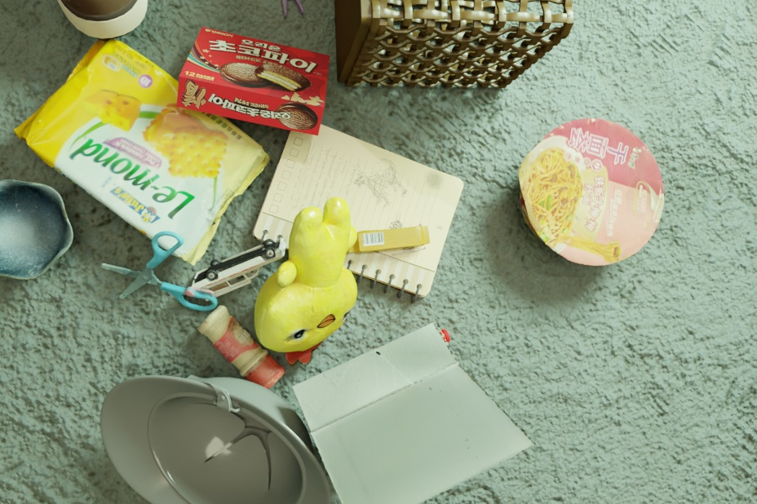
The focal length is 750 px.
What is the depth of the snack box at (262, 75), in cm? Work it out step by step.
Opposite edges: (179, 72), (325, 105)
Actual size ≈ 16.9 cm
Size in the image = √((325 - 179)² + (105 - 72)²) = 150 px
Distance from the camera = focal length · actual size / size in the image = 750 · 16.9 / 150 = 84.5 cm
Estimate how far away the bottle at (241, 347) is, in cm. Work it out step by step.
Opposite edges: (208, 315), (275, 384)
Actual size ≈ 11.0 cm
Size in the image = √((275 - 208)² + (384 - 315)²) = 96 px
Distance from the camera = focal length · actual size / size in the image = 750 · 11.0 / 96 = 85.9 cm
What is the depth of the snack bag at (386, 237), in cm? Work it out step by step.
Opposite edges: (355, 242), (429, 235)
Actual size ≈ 8.7 cm
Size in the image = √((429 - 355)² + (242 - 235)²) = 74 px
Distance from the camera = focal length · actual size / size in the image = 750 · 8.7 / 74 = 88.2 cm
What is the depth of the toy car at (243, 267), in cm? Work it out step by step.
Opposite edges: (189, 287), (286, 244)
Actual size ≈ 12.2 cm
Size in the image = √((286 - 189)² + (287 - 244)²) = 106 px
Distance from the camera = focal length · actual size / size in the image = 750 · 12.2 / 106 = 86.3 cm
